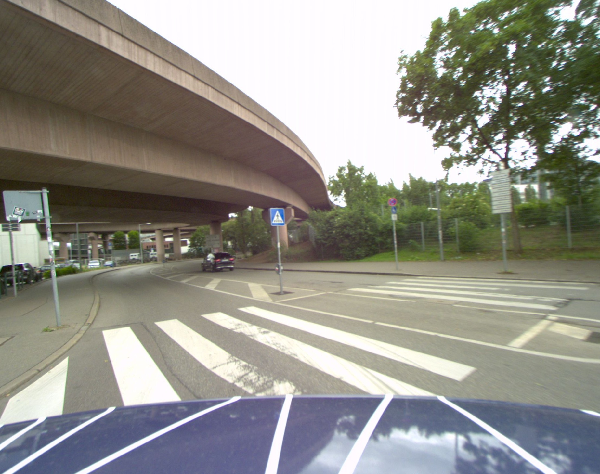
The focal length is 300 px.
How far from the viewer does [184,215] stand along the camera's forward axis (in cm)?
3600

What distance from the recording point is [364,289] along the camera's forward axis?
38.4 feet

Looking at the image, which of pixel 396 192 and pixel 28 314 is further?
pixel 396 192

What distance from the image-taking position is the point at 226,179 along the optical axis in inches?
786

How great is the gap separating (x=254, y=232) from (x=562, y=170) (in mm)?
43420

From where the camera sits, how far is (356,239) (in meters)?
23.6

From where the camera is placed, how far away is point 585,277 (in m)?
10.5

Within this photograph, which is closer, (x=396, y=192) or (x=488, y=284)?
(x=488, y=284)

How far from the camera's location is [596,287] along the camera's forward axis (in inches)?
356

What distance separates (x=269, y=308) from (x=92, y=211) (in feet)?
74.8

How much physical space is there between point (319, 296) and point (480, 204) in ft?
54.6

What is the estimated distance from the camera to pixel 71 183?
1372 cm

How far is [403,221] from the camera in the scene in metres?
23.5

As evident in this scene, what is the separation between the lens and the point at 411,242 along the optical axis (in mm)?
21339

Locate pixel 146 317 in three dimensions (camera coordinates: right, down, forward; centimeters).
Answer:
(-420, 219, 782)

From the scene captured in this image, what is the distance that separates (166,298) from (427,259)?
15892 mm

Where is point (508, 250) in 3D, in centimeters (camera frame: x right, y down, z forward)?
(1146, 77, 1676)

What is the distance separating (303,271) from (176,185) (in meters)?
9.90

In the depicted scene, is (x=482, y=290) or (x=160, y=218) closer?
(x=482, y=290)

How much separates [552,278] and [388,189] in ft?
208

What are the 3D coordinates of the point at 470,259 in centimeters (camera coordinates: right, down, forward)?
(996, 133, 1768)

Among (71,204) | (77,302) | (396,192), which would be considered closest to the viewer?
(77,302)

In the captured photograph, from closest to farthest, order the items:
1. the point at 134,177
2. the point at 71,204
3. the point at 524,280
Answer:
1. the point at 524,280
2. the point at 134,177
3. the point at 71,204
